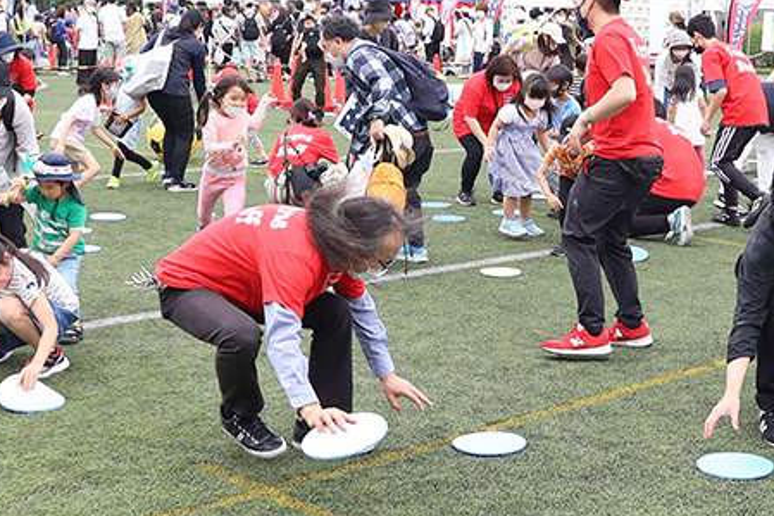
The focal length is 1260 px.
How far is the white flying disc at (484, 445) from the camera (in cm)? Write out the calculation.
Edge pixels: (451, 443), (527, 443)
Physical span ≈ 30.8 cm
Span in the image = 527 - 451 = 76 px
Distance = focal length * physical span / span in the image = 1260 * 30.8 / 76 = 510.6 cm
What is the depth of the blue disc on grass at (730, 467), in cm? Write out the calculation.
Edge pixels: (695, 463), (773, 466)
Physical span ≈ 30.3 cm
Span in the image = sqrt((773 - 695)^2 + (466 - 463)^2) = 78 px
Distance = focal length * physical span / span in the image = 1260 * 30.3 / 78 = 489.5 cm
